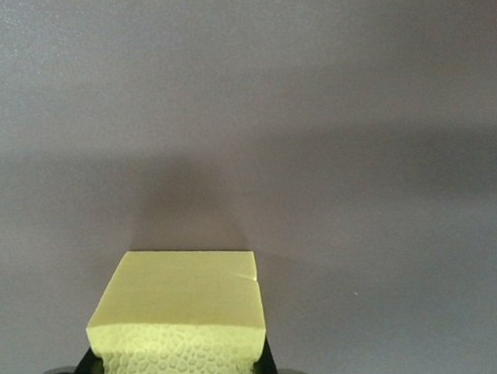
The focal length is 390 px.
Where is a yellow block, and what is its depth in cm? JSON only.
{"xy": [175, 327], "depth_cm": 12.4}
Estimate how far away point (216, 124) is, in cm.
16.5
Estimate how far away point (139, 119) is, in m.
0.164
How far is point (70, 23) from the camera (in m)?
0.153
